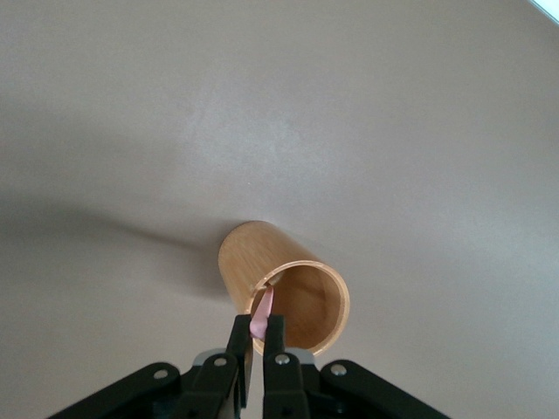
Can the camera see the pale pink chopstick right now? Yes or no?
Yes.
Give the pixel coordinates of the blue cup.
No blue cup in view.
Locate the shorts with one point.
Not in the image.
What's the as-the-crow-flies distance from the point at (277, 250) to the orange-brown cup at (284, 292)? Roughly is fine. Write numbers in words.
Eighty-nine millimetres.
